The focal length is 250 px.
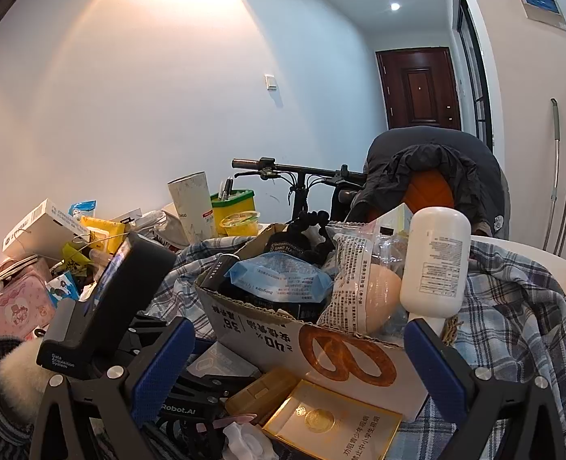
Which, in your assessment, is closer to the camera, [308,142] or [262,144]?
[262,144]

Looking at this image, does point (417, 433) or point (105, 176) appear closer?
point (417, 433)

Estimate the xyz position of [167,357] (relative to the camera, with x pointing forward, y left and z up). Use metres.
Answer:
(0.078, 0.044, -0.047)

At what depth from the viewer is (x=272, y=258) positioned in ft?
0.635

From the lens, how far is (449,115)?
286.5 cm

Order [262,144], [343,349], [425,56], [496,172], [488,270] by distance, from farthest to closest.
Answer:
1. [425,56]
2. [262,144]
3. [496,172]
4. [488,270]
5. [343,349]

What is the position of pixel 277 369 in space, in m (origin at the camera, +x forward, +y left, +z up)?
(0.184, 0.006, -0.115)

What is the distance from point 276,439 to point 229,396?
0.048m

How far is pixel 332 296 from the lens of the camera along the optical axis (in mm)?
146

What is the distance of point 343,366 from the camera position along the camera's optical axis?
14.1 centimetres

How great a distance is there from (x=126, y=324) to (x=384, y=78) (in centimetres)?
430.1

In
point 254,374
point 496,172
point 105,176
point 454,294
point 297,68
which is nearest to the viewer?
point 454,294

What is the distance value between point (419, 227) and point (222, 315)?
0.567ft

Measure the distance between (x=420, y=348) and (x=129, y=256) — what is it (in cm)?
14.9

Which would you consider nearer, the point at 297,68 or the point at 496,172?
the point at 496,172

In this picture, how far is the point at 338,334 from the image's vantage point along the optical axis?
0.431 feet

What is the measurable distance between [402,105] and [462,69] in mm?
1323

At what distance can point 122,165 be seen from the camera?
710 millimetres

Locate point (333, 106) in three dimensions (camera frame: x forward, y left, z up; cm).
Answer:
(193.3, -42.0, 107.4)

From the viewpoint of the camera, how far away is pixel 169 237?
561 mm

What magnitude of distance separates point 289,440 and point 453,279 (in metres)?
0.147

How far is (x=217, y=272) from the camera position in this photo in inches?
8.51

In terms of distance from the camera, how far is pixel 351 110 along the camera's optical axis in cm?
227.5
